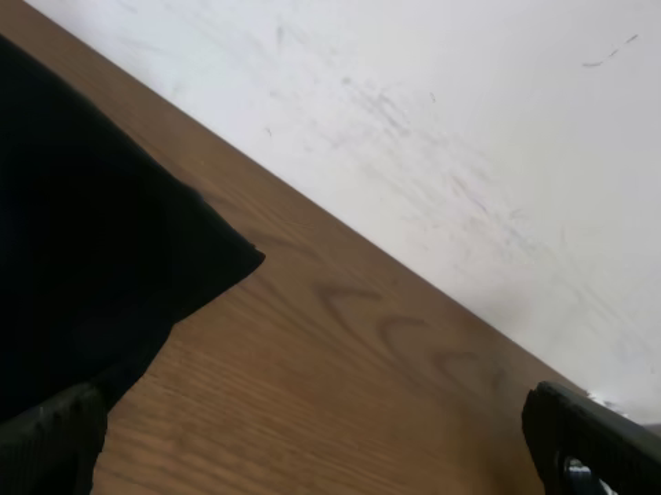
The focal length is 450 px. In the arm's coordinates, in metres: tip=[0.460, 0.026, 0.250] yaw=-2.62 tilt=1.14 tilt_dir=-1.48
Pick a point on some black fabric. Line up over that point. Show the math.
Black fabric: at (11, 261)
Going straight down, the gripper lands at: (22, 461)
Offset right in the image ≈ -0.047 m
Offset up in the image ≈ 0.089 m
Image right, in the arm's axes = (cos(yaw), sin(yaw)) = (cos(-2.62), sin(-2.62)) = (-0.867, -0.498)
Image up, in the arm's axes = (-sin(yaw), cos(yaw)) = (0.498, -0.867)
Move = offset right × image right + offset up × image up = -0.047 × (-0.867, -0.498) + 0.089 × (0.498, -0.867) = (0.085, -0.054) m
Target = tip + move = (0.460, 0.026) + (0.085, -0.054) = (0.545, -0.028) m
Distance to move = √(0.085² + (-0.054)²) = 0.101 m
Lined up before the move (within 0.02 m)? 0.101 ≥ 0.02, so no
